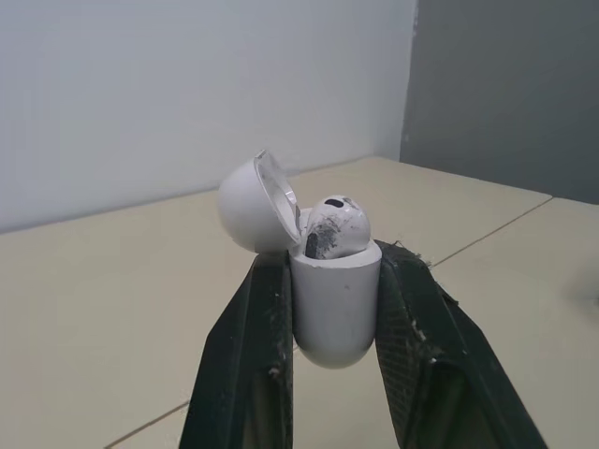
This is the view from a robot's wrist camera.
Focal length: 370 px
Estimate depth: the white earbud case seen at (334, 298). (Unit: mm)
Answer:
~76 mm
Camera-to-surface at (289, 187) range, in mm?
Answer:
~86 mm
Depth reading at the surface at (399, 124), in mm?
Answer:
~906 mm
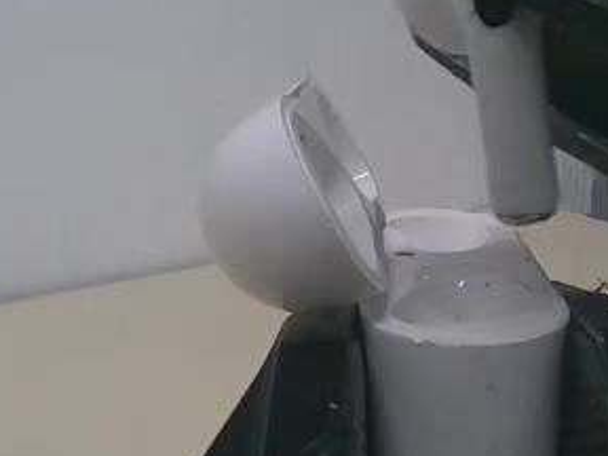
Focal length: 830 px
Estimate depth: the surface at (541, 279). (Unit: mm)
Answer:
~83 mm
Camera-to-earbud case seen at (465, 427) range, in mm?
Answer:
~75 mm
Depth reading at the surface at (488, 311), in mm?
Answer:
~77 mm
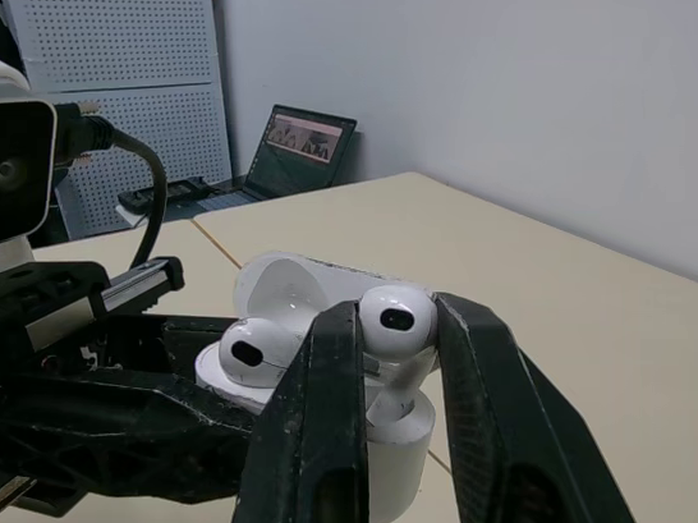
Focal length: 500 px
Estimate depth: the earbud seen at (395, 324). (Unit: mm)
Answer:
~93 mm
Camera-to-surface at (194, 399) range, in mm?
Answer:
~95 mm
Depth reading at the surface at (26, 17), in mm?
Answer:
~965 mm
